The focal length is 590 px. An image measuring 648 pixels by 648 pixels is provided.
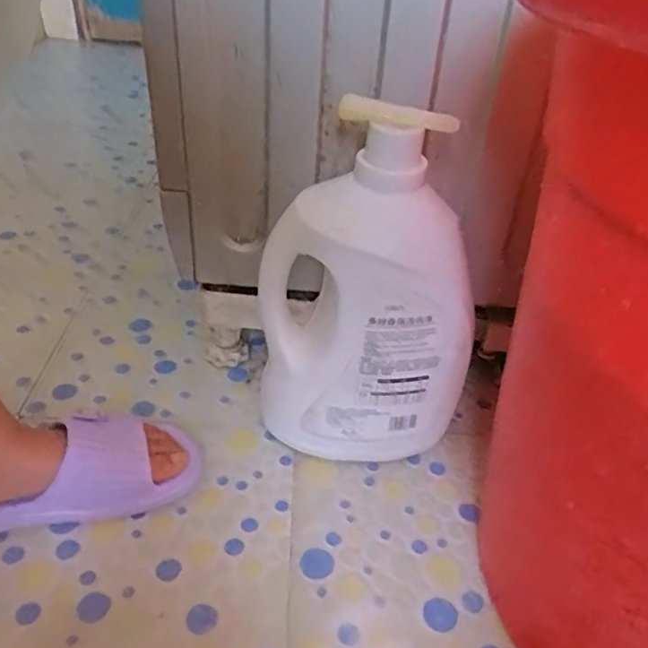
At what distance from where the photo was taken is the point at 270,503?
1.915ft

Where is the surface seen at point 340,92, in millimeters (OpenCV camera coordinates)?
(15, -214, 554)

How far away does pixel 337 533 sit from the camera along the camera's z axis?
1.837 feet

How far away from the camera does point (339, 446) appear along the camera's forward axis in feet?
2.004

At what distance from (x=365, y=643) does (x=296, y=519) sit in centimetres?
13.0

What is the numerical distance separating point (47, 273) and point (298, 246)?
1.744ft

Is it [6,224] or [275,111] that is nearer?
[275,111]

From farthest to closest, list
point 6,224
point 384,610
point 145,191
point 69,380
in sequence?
point 145,191 > point 6,224 > point 69,380 > point 384,610

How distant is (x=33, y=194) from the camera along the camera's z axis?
1067mm

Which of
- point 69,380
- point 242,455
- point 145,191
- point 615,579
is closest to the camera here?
point 615,579

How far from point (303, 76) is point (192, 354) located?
36.1 centimetres

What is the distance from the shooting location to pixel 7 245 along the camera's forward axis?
93.6 cm

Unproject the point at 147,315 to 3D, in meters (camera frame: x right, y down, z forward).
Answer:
(-0.244, -0.012, 0.824)

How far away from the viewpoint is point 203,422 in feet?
2.179

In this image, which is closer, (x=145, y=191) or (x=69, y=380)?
(x=69, y=380)

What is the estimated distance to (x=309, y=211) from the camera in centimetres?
50.7

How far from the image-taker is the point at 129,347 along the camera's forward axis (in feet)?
2.479

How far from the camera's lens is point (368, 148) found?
1.655 ft

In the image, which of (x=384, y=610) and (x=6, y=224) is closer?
(x=384, y=610)

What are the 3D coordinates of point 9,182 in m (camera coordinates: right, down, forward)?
(-0.571, -0.257, 1.087)

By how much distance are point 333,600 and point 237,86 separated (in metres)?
0.476

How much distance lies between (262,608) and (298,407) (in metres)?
0.187

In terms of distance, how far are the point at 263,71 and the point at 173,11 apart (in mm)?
91
